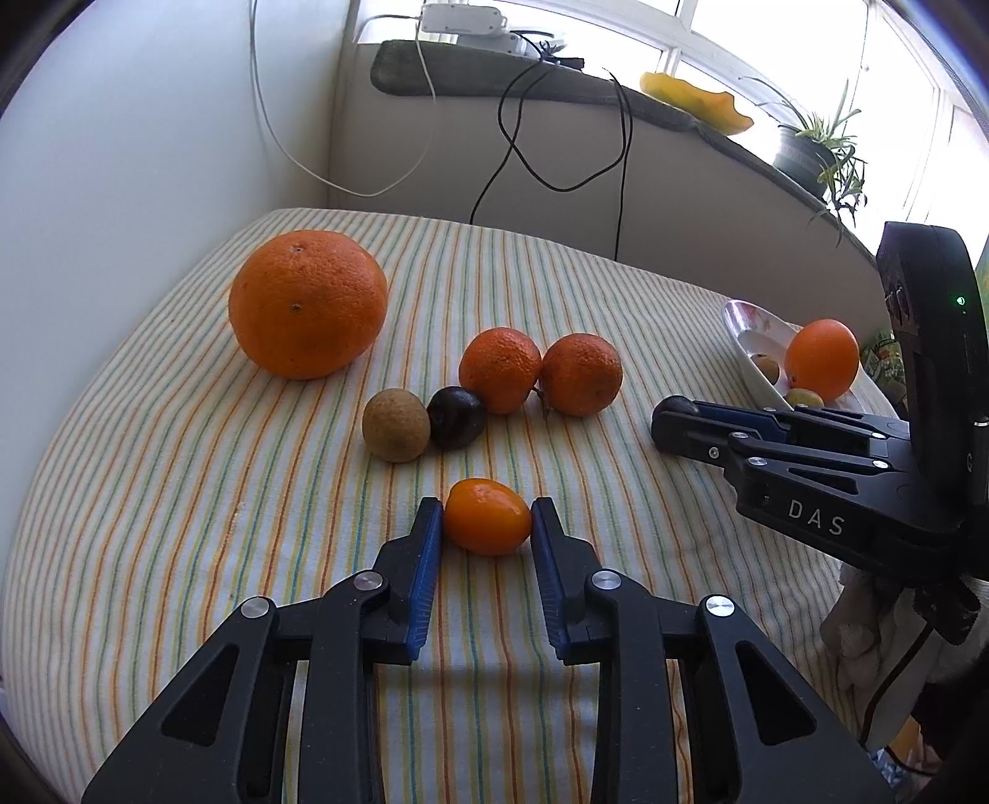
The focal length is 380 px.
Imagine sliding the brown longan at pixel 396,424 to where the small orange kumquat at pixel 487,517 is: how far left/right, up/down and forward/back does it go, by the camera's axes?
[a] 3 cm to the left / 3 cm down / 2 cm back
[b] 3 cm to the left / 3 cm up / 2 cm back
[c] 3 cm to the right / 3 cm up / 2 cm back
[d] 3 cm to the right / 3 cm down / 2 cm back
d
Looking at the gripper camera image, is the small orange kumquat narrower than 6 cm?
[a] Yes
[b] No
a
